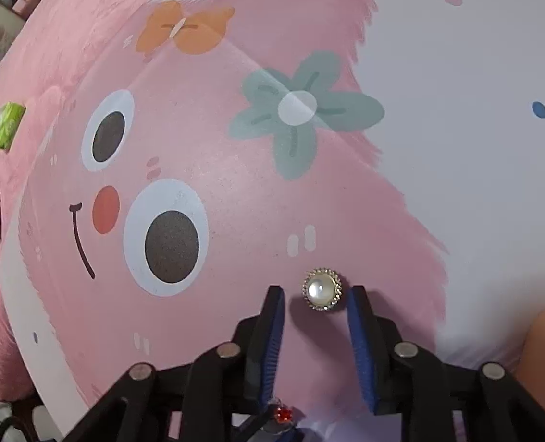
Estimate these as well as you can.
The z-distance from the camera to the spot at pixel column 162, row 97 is 182 mm.
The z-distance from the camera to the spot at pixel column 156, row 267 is 165 mm.
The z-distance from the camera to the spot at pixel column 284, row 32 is 155 mm.
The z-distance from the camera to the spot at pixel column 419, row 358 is 70 mm.
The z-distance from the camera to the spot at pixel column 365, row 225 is 128 mm.
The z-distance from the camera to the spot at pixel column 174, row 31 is 191 mm.
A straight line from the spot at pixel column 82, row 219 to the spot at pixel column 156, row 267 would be 92 mm long.
